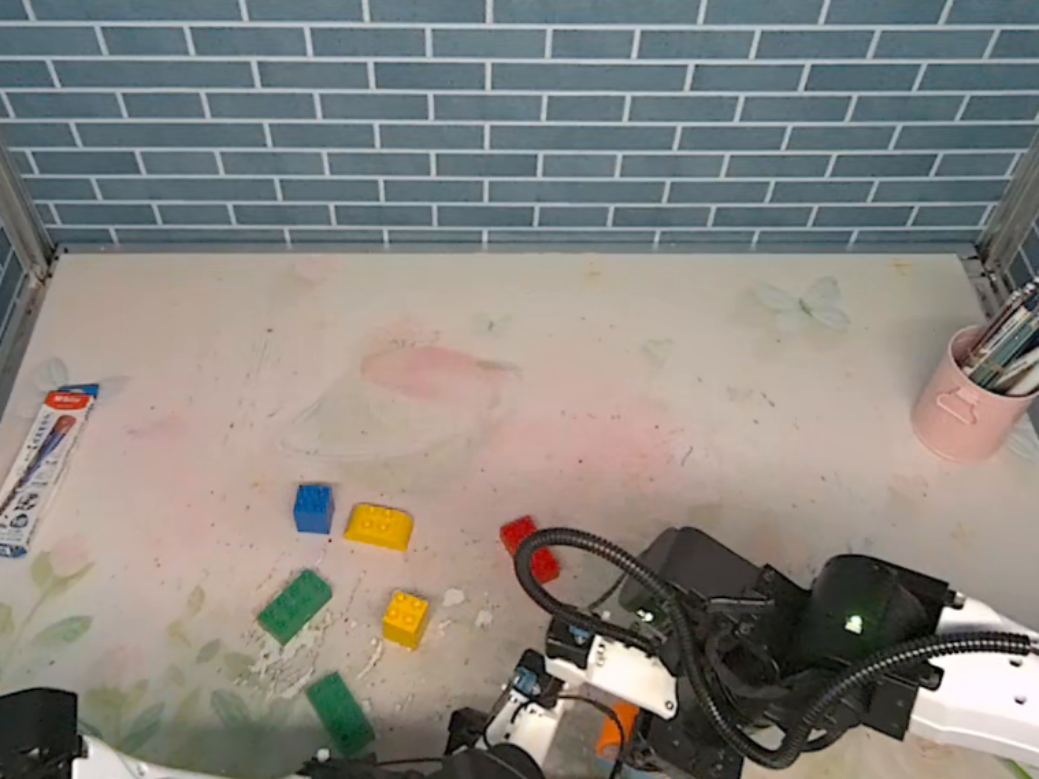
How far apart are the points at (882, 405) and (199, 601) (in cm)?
73.9
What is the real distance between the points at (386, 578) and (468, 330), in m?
0.314
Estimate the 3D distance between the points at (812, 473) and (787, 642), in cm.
50.8
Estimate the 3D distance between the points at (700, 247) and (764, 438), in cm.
30.3
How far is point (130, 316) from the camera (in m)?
1.176
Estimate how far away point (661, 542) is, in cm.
60.9
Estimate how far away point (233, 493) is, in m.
1.023
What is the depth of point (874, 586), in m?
0.528
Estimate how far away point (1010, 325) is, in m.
0.965
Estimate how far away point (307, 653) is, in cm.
91.3
